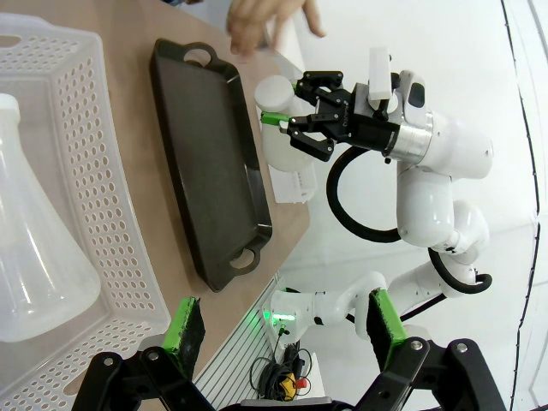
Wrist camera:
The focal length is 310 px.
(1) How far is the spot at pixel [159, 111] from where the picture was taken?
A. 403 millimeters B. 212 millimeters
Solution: A
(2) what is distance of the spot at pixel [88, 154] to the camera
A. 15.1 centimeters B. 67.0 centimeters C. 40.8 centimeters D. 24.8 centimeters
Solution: D
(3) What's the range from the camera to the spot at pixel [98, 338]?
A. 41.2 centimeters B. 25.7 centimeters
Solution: B
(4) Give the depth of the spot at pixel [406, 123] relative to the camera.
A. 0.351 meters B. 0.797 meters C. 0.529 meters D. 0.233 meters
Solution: A
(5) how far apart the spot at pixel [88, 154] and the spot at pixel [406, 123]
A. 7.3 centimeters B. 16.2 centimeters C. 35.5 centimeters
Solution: C
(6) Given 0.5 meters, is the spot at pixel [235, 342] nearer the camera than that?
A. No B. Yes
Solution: A
